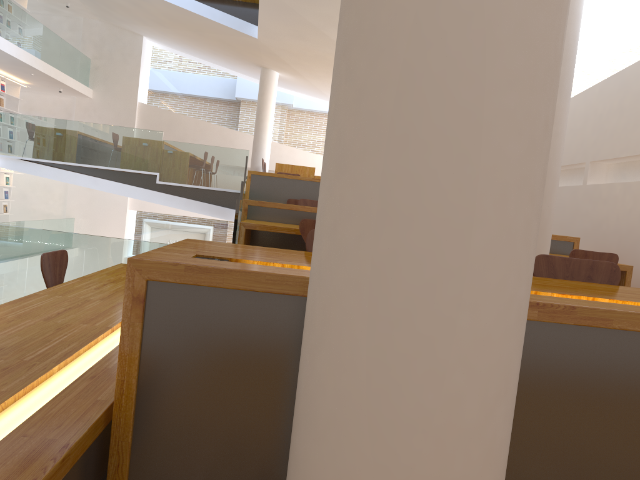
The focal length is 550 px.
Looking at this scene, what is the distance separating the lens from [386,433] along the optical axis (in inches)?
36.2

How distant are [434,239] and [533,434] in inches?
31.3

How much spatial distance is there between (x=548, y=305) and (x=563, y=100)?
269cm

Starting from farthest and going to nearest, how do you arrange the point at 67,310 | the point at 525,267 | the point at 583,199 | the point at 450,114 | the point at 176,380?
1. the point at 583,199
2. the point at 67,310
3. the point at 176,380
4. the point at 525,267
5. the point at 450,114

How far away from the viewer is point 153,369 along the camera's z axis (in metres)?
1.34

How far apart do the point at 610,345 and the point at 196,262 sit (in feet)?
3.49

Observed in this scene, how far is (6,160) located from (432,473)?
11.1m

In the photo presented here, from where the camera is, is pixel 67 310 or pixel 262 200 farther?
pixel 262 200

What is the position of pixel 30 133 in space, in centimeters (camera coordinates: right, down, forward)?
(-528, -194, 1010)

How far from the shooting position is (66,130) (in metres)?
10.1

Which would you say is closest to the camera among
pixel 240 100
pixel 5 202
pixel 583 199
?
pixel 583 199

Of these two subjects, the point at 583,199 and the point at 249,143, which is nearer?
the point at 583,199

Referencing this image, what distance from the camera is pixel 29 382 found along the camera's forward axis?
1.47 meters

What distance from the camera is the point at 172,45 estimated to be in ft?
46.4

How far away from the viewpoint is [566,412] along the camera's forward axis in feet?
4.62

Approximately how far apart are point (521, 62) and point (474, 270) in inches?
13.5

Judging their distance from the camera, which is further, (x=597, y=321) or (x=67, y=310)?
(x=67, y=310)

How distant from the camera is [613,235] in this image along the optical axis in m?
5.62

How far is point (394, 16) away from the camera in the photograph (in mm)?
911

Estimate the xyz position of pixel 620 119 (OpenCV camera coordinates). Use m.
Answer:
(3.10, -1.25, 5.73)

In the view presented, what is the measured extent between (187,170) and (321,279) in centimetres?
970

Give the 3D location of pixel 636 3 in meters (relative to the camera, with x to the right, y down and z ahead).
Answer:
(3.25, -2.43, 5.69)

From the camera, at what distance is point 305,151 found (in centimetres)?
1482
